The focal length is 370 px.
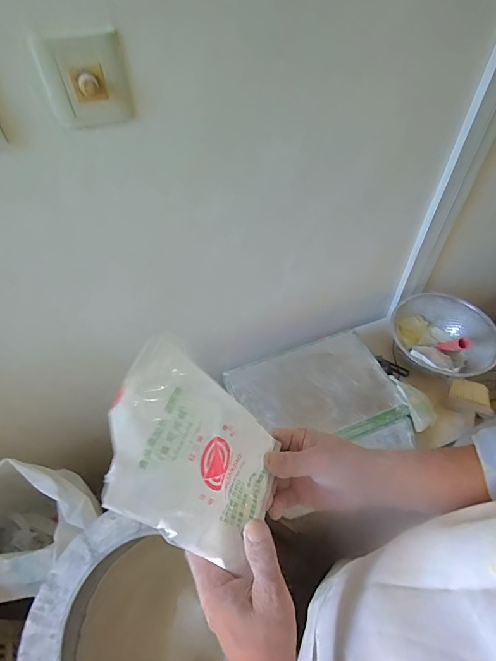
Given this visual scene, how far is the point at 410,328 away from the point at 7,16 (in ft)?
3.072

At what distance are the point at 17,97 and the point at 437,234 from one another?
52.33 inches

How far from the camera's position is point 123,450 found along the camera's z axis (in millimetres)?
258

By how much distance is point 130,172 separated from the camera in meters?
0.691

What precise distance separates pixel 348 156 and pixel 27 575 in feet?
3.260

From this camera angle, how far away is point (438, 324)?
978 mm

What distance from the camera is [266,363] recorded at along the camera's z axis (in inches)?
32.14

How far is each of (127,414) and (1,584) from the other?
2.104 feet

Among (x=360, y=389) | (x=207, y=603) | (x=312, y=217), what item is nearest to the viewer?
(x=207, y=603)

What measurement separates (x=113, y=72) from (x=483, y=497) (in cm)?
58.0

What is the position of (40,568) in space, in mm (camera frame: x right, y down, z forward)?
(-359, 411, 644)

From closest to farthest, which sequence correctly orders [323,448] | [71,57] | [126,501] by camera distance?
1. [126,501]
2. [323,448]
3. [71,57]

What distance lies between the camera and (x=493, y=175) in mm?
1193

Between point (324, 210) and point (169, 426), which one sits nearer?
point (169, 426)

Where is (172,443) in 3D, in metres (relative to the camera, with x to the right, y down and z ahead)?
(-0.057, 0.086, 0.282)

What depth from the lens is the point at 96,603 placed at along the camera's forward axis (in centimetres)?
67.5

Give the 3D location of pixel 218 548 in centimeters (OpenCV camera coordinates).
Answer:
(-2.3, 17.4, 29.7)

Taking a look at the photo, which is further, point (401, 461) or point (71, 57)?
point (71, 57)

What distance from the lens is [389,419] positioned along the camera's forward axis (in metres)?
0.743

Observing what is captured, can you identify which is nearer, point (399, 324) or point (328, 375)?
point (328, 375)

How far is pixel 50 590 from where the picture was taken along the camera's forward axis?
0.552 metres

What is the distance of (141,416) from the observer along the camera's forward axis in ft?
0.892

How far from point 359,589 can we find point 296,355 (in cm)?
53.8
